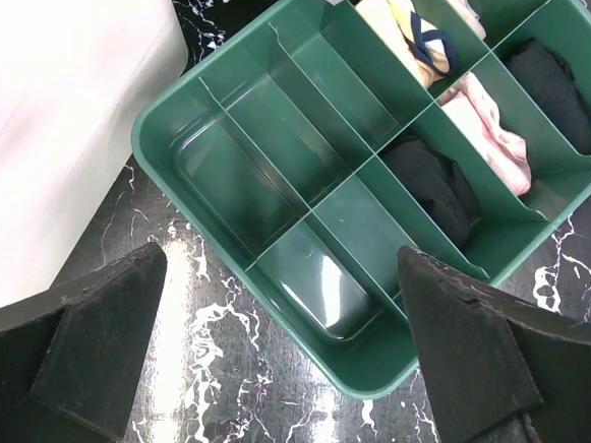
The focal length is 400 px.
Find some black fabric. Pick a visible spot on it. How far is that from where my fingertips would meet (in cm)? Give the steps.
Where the fingertips would meet: pixel (283, 254), depth ≈ 14.9 cm
Black fabric: pixel (538, 67), depth ≈ 28.9 cm
Forward = object depth − fingertip depth = 28.9 − 14.9 = 14.0 cm
Right of the fingertips ≈ 18.6 cm
Down from the fingertips ≈ -11.9 cm
Total distance = √(forward² + right² + down²) = √(14.0² + 18.6² + (-11.9)²) = 26.1 cm
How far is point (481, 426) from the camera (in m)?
0.086
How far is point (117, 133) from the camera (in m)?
0.276
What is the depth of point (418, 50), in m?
0.320
